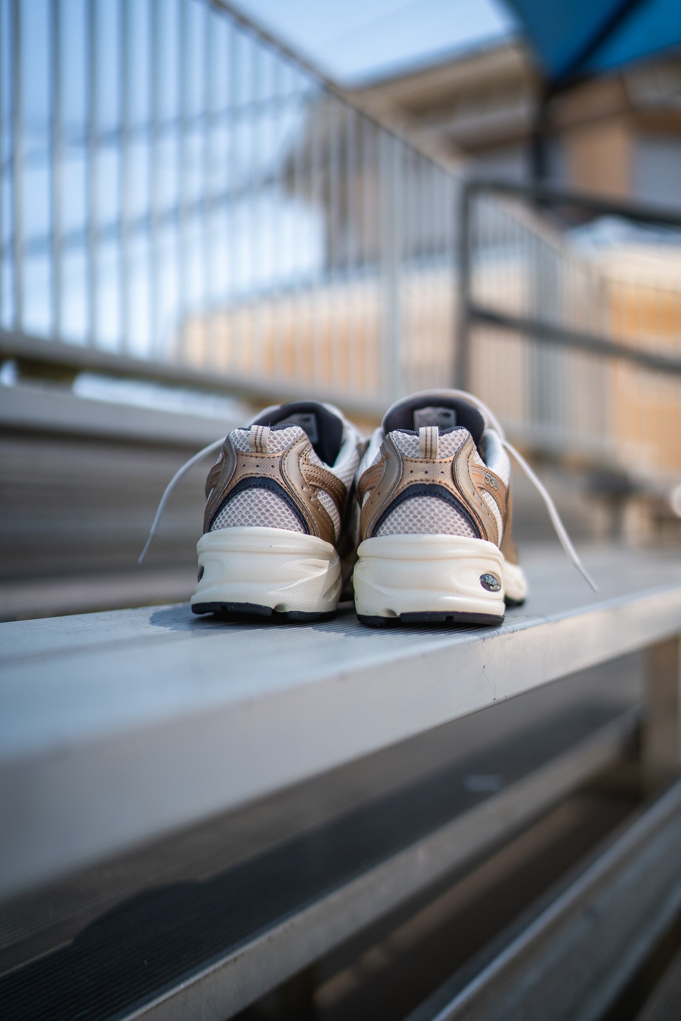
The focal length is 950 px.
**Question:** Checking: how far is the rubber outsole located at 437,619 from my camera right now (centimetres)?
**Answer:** about 48.6 centimeters

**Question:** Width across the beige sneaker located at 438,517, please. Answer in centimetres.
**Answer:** about 10.8 centimeters

